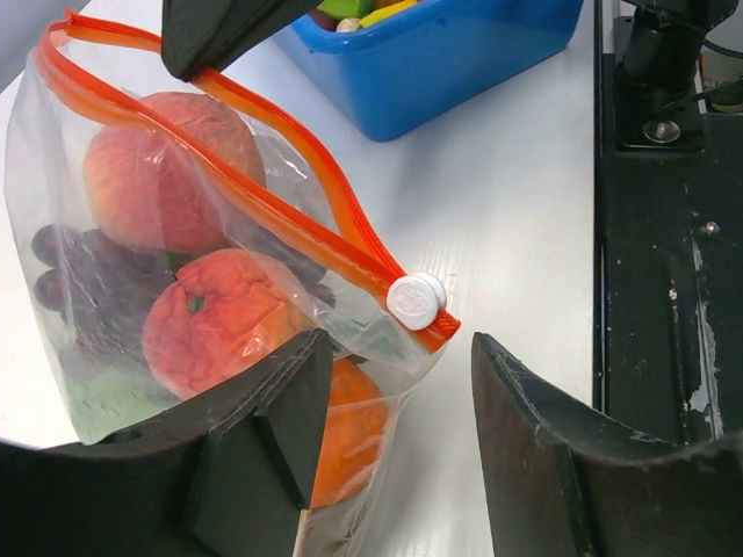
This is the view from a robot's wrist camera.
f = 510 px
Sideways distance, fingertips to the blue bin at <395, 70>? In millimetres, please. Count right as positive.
-14
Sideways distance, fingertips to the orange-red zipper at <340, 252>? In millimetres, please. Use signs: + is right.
-20
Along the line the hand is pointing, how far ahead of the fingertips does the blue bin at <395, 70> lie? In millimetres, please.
307
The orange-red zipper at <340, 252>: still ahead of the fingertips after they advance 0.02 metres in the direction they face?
yes
